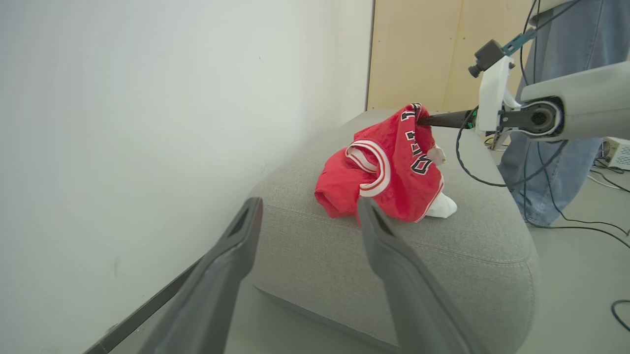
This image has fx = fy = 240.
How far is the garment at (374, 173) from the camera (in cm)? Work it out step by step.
True span ≈ 20.4 cm
Edges: (315, 188), (443, 156)
Span in pixels = √((443 − 315)² + (188 − 156)²) = 132 px
Distance from the camera = focal length × true span / span in pixels = 240 × 20.4 / 132 = 37.1 cm
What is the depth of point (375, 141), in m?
0.406
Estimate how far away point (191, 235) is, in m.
0.687
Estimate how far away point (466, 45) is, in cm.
167.0
